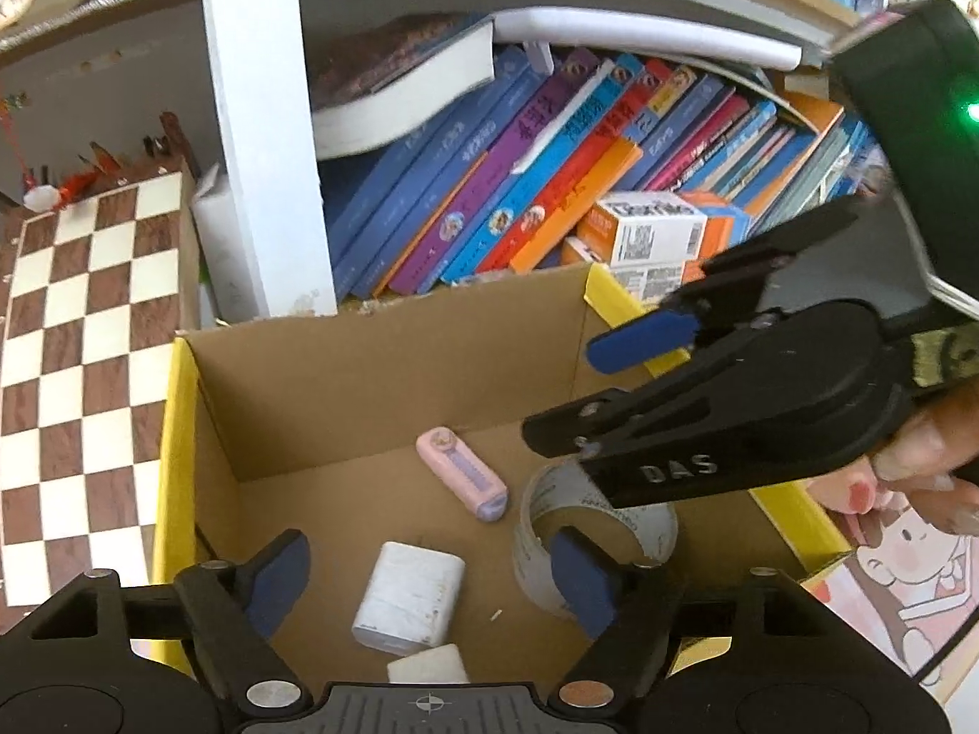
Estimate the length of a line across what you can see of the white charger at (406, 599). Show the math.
Real size: about 4.4 cm
Endpoints: (366, 588), (454, 613)
Size in the image = sqrt((454 - 366)^2 + (613 - 588)^2) = 91 px
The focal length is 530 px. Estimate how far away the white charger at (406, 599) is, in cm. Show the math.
Distance = focal length * real size / size in the image = 530 * 4.4 / 91 = 25.6 cm
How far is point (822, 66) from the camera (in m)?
0.457
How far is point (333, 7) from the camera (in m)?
0.398
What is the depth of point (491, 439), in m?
0.355
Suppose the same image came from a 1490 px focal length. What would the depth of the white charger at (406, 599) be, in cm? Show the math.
Distance = focal length * real size / size in the image = 1490 * 4.4 / 91 = 72.0 cm
